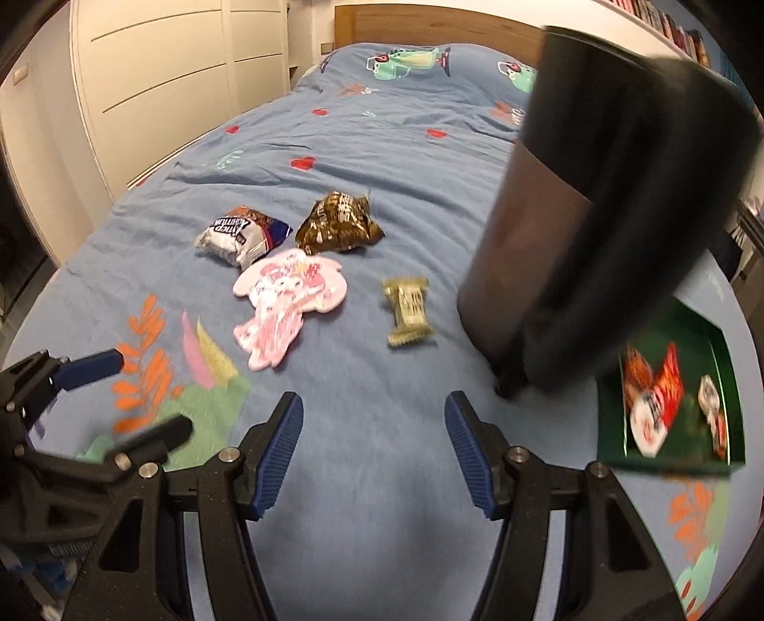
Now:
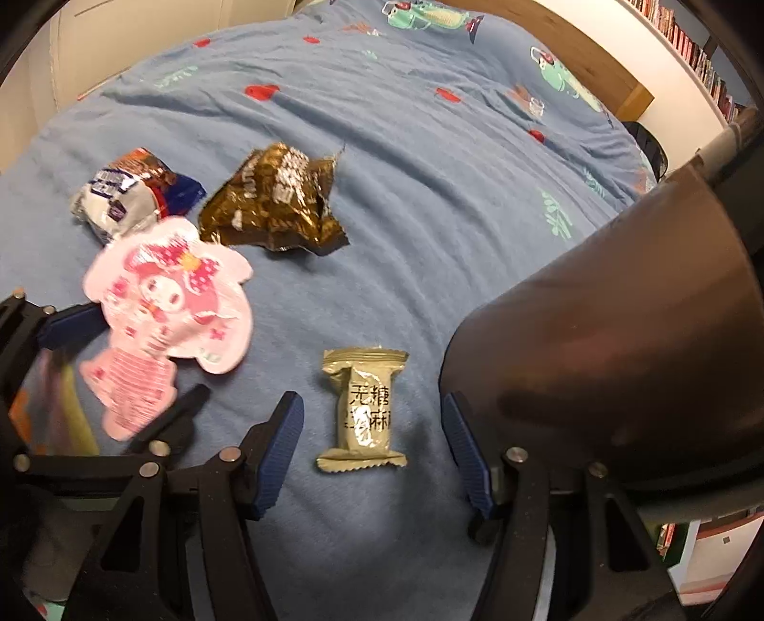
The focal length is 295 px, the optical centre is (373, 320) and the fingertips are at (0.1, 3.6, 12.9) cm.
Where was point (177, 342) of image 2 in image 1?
[302, 304]
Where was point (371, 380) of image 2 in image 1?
[410, 291]
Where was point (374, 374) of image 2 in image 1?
[411, 288]
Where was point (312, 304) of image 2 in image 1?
[372, 270]
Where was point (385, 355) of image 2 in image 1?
[415, 280]
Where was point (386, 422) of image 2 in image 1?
[421, 310]
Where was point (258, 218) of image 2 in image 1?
[331, 234]
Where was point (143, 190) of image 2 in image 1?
[255, 227]
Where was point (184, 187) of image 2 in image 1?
[278, 226]
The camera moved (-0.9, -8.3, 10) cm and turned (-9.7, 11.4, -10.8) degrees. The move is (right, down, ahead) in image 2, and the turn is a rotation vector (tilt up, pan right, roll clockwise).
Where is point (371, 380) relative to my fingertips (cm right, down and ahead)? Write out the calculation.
Same point in image 1: (410, 291)
Lens distortion: small
Without the rotation = (410, 291) rotated by (9.7, -11.4, 10.8) degrees = (361, 242)
Shift in y = 242 - 380 = -138 px
Pixels from centre = 242 - 320 = -78 px
Depth = (focal length · move down - pixels from centre · move ahead) / shift = (295 · (-8.3) - (-78) · 10) / (-138) = (-2448.5 - (-780)) / (-138) = -1668.5 / (-138) = 12.1 cm
Right of the camera = (x - centre x) · depth / focal length = (371 - 373) · 12.1 / 295 = -0.1 cm
Down from the camera = (y - centre y) · depth / focal length = (380 - 320) · 12.1 / 295 = 2.5 cm
Offset = (right, down, depth) - fingertips = (-0.1, 2.5, 12.1) - (0.1, 3.6, 12.9) = (-0.2, -1.1, -0.8) cm
Is that point where the fingertips would close? maybe
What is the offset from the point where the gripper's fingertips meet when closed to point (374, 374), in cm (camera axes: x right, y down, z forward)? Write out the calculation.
Same point in image 1: (411, 288)
Lens distortion: small
Without the rotation = (411, 288) rotated by (9.7, -11.4, 10.8) degrees = (363, 239)
Shift in y = 239 - 374 = -135 px
Pixels from centre = 239 - 320 = -81 px
Depth = (focal length · move down - pixels from centre · move ahead) / shift = (295 · (-8.3) - (-81) · 10) / (-135) = (-2448.5 - (-810)) / (-135) = -1638.5 / (-135) = 12.1 cm
Right of the camera = (x - centre x) · depth / focal length = (374 - 373) · 12.1 / 295 = 0.0 cm
Down from the camera = (y - centre y) · depth / focal length = (374 - 320) · 12.1 / 295 = 2.2 cm
Offset = (right, down, depth) - fingertips = (0.0, 2.2, 12.1) - (0.1, 3.6, 12.9) = (-0.1, -1.4, -0.8) cm
Is that point where the fingertips would close? maybe
